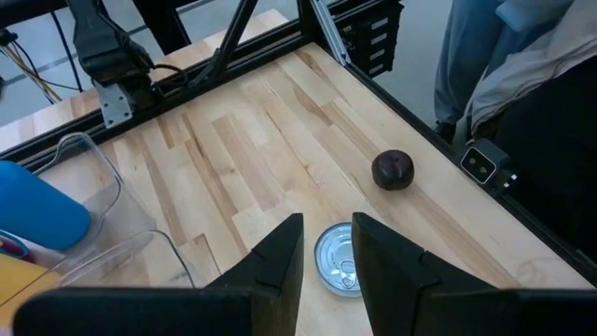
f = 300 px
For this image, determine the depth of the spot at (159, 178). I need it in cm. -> 49.4 centimetres or so.
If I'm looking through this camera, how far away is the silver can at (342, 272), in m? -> Roughly 0.349 metres from the viewpoint.
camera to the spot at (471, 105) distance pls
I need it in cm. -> Around 87.8 centimetres.
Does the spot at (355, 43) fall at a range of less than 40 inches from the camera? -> yes
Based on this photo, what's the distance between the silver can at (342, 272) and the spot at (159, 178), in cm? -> Somewhere around 33.3 centimetres.
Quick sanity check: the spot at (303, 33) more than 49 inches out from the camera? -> no
